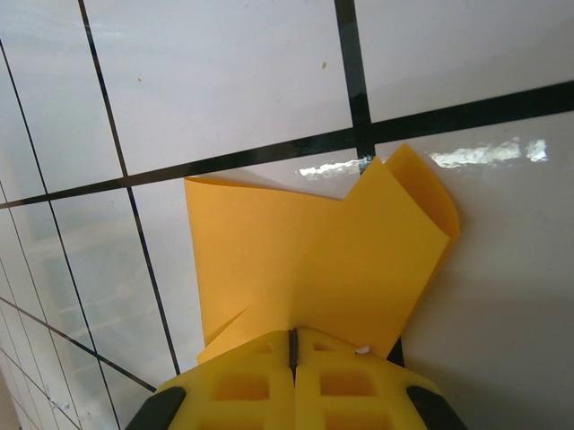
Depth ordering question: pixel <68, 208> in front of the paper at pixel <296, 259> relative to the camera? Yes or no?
No

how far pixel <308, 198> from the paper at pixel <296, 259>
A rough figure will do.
Approx. 16 millimeters

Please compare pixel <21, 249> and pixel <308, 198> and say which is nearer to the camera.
Pixel <308, 198>

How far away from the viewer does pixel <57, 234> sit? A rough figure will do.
Approx. 205 millimeters

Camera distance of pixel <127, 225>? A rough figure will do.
Approx. 143 millimeters

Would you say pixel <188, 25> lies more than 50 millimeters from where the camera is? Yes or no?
Yes

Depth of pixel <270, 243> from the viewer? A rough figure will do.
Approx. 89 millimeters

